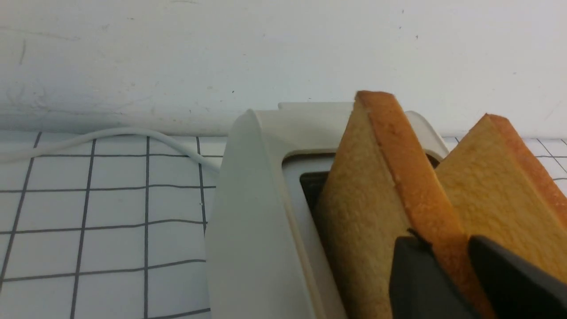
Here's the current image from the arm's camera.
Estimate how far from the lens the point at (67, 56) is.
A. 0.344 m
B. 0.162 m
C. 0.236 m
A
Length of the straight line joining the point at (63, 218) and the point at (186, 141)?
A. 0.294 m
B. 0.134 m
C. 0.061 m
B
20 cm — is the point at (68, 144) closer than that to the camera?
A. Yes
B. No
B
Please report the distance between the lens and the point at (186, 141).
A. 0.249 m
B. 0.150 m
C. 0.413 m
C
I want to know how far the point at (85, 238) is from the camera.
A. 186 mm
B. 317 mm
B
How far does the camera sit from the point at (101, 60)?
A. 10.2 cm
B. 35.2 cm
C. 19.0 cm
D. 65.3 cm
B
